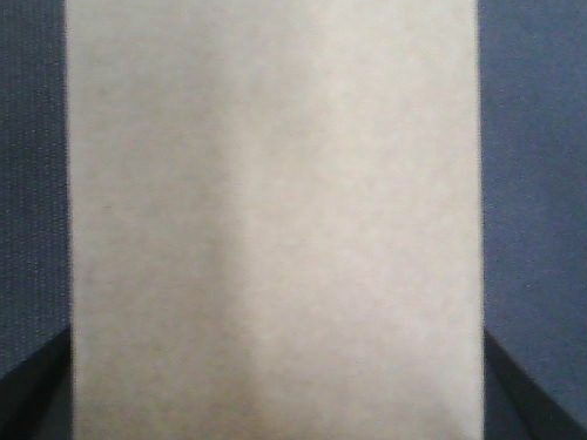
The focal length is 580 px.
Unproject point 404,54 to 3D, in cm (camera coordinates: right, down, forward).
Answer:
(1.5, -2.2, 7.6)

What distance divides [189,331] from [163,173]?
0.021m

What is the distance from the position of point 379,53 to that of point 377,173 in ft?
0.052

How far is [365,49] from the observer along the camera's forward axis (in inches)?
2.97

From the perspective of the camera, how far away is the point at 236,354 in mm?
75

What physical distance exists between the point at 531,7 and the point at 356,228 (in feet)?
0.969

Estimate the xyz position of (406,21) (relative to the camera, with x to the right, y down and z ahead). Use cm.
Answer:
(1.5, -2.6, 7.6)

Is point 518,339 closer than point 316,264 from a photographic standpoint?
No

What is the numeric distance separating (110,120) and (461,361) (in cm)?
5.5

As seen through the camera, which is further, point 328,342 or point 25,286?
point 25,286

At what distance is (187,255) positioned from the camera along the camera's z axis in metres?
0.075

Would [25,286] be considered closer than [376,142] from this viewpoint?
No

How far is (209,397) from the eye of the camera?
75 mm

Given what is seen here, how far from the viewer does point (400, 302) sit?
0.076m

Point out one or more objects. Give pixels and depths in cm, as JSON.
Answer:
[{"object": "package", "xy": [275, 168], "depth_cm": 7.6}]

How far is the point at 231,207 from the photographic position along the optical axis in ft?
0.248

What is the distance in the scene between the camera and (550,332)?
12.02 inches

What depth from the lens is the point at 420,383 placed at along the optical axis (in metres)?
0.077
